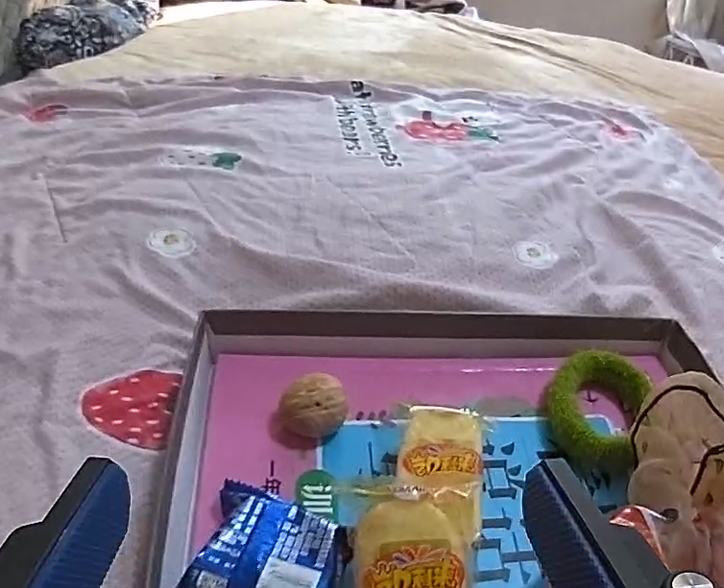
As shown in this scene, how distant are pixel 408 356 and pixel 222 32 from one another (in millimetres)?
972

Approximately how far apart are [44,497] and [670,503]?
0.30m

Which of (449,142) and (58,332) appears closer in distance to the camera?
(58,332)

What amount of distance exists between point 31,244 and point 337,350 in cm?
25.7

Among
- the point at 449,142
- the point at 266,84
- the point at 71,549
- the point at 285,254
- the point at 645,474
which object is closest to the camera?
the point at 71,549

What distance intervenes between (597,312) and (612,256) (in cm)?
8.4

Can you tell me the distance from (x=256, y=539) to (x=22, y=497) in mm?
124

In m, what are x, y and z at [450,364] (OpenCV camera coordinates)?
(0.053, 0.041, 0.349)

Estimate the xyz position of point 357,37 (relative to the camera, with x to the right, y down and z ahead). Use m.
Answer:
(-0.004, -0.501, 1.085)

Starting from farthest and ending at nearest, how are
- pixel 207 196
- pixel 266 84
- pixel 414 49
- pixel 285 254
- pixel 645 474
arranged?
1. pixel 414 49
2. pixel 266 84
3. pixel 207 196
4. pixel 285 254
5. pixel 645 474

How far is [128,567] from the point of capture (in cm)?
22.9

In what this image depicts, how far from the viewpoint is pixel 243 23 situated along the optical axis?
116.2cm

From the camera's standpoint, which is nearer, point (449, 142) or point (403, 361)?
point (403, 361)

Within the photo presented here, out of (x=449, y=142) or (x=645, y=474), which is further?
(x=449, y=142)

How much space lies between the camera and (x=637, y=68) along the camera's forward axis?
118.7 centimetres

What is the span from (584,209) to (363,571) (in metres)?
0.40

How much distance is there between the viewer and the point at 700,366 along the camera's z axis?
1.073ft

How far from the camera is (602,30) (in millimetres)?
2508

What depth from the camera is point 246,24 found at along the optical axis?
1146 mm

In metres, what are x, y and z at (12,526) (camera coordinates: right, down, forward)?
(-0.163, 0.109, 0.228)

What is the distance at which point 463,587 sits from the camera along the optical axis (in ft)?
0.64

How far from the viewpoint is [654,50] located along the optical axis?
249.4 cm

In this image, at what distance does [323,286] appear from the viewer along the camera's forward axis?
390 mm
